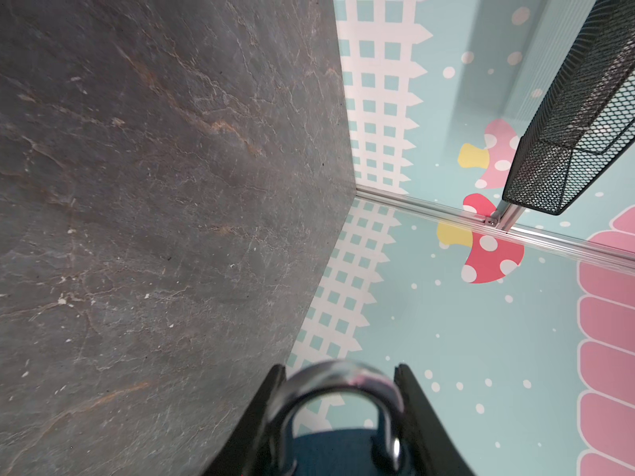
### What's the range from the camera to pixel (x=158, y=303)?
~27.9 cm.

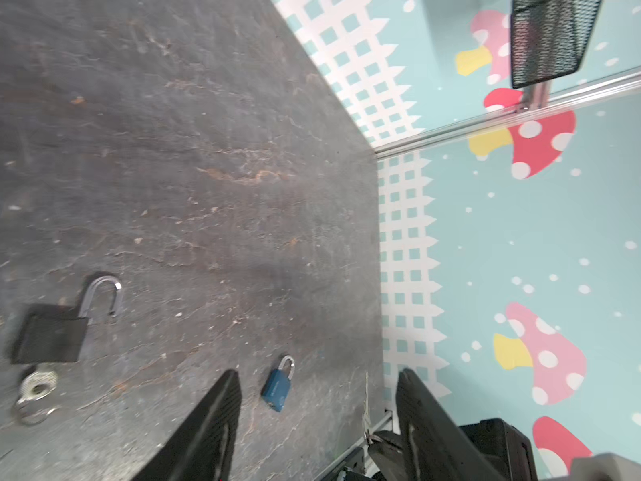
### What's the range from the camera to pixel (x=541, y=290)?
~62.8 cm.

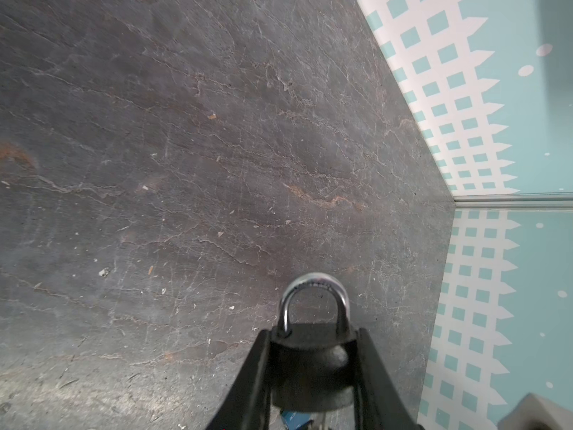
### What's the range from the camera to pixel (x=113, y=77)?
~20.3 cm.

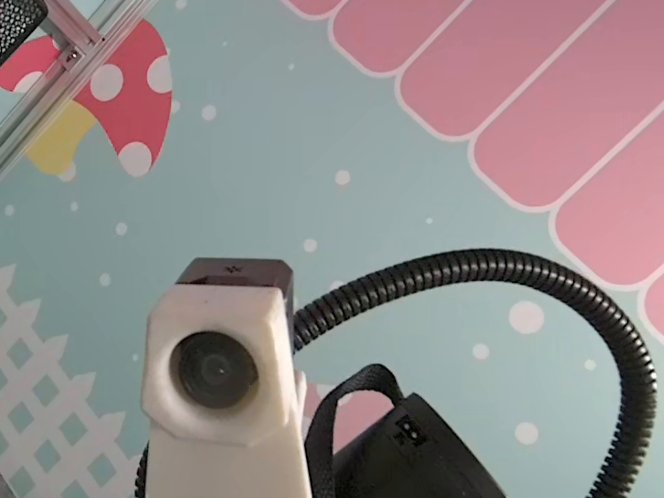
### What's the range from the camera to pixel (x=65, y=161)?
~83.8 cm.

